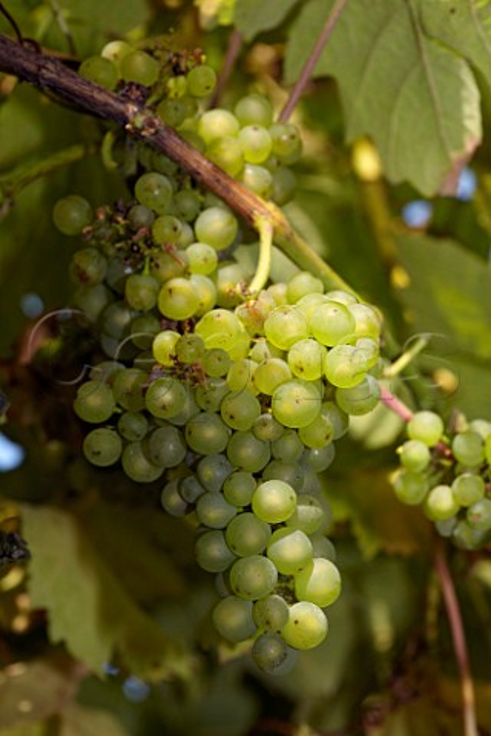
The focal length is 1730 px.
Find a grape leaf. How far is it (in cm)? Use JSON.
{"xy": [89, 598], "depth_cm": 71.6}
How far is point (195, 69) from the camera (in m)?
0.56
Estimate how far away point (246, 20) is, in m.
0.66
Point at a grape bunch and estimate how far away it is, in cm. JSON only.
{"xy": [224, 384], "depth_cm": 50.2}
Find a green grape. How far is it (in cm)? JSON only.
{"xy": [295, 404], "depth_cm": 49.0}
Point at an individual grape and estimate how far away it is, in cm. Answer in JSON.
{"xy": [306, 626], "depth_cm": 48.3}
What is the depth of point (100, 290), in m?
0.56
